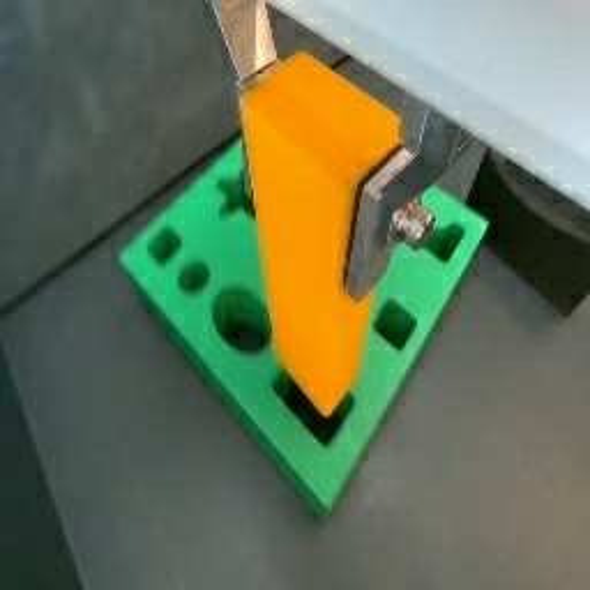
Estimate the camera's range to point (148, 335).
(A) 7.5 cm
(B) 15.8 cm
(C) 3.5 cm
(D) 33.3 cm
D
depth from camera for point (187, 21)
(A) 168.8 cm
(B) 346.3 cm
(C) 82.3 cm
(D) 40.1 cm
D
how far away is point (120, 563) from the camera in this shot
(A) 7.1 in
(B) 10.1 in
B
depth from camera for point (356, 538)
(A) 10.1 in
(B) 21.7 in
A
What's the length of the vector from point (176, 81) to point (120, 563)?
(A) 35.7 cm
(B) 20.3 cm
A
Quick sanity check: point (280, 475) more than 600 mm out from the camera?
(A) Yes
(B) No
B
